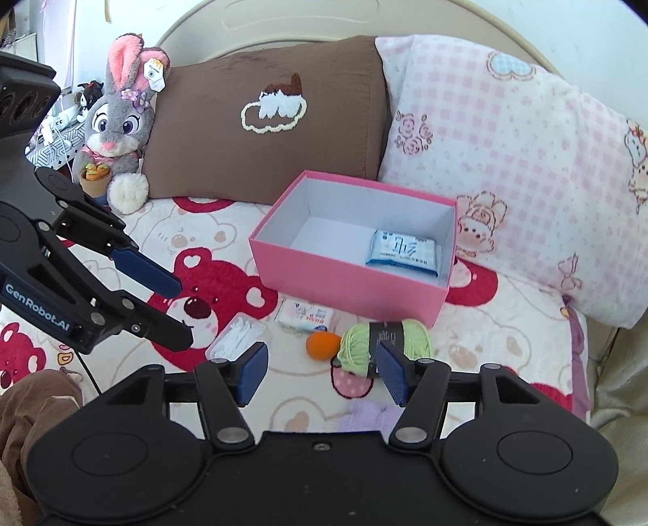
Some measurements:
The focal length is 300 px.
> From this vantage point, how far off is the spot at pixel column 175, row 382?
3.2 in
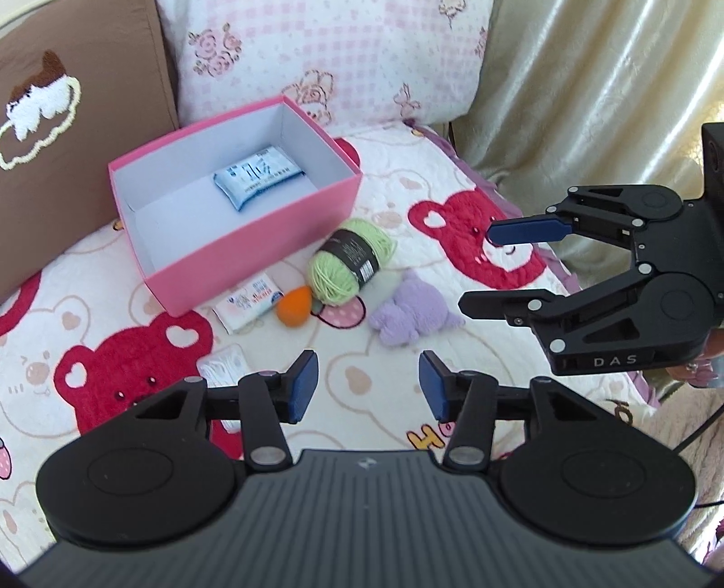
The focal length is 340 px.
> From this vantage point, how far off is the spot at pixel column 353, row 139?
23.2 in
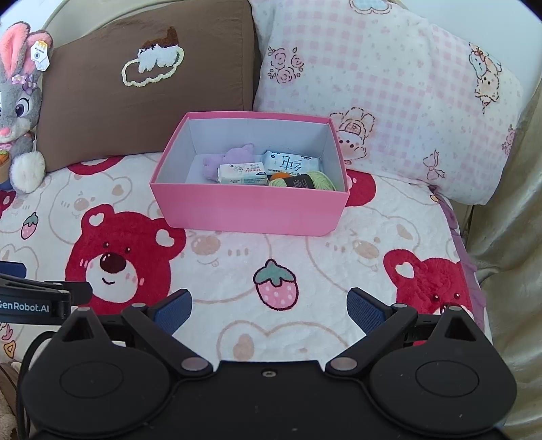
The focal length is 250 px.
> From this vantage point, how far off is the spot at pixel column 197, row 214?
15.0 in
